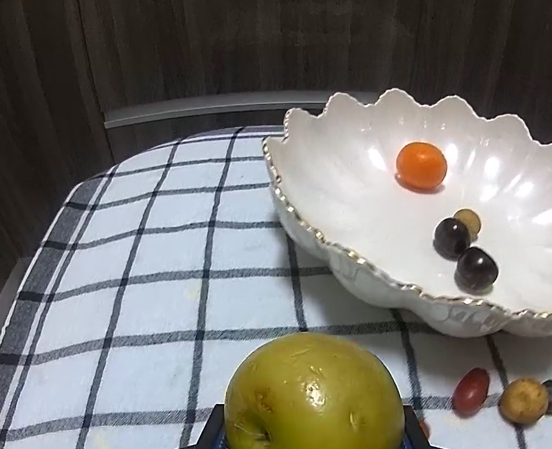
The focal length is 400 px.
Tell me the distance from the viewpoint to the red grape seen at (471,389). About 17.4 cm
which of the checked cloth seen at (124,328) and the green apple seen at (315,422) does the camera see from farther away The checked cloth
From where this photo was taken, how far away is the spot at pixel (142,222)? About 31.7 cm
depth of the yellow-brown fruit seen at (524,401) About 15.9 cm
How far does the bowl seen at (309,199) lie from the point of view of this shot? About 29.0 cm
Find the distance between the small yellowish fruit seen at (468,220) and the camera. About 26.9 cm
